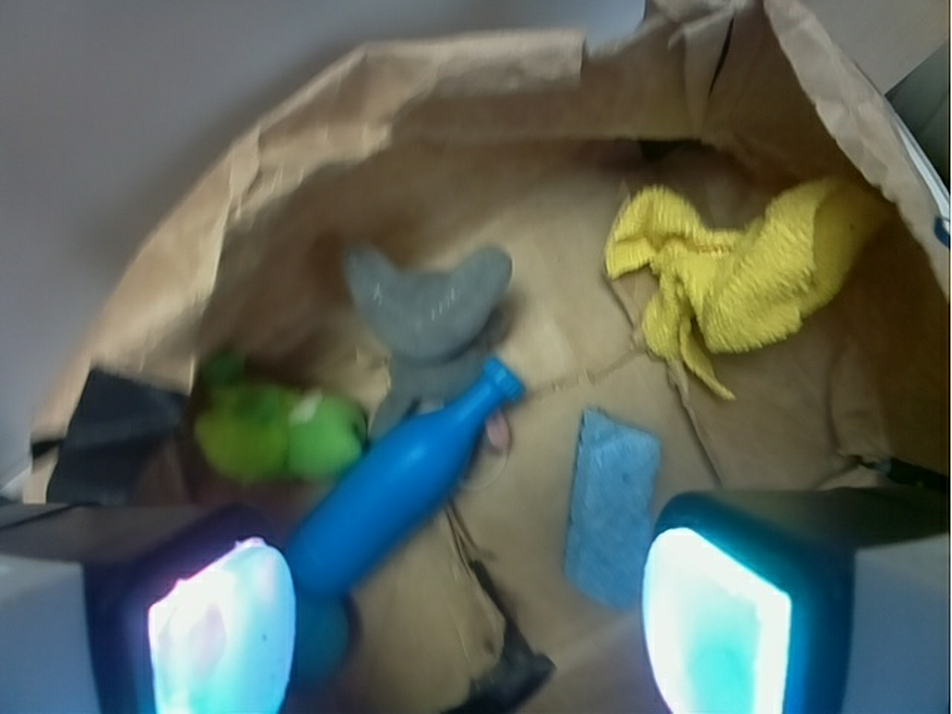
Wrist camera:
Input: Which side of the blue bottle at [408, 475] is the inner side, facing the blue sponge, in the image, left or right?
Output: right
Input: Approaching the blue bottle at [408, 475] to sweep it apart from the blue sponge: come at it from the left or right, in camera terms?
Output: right
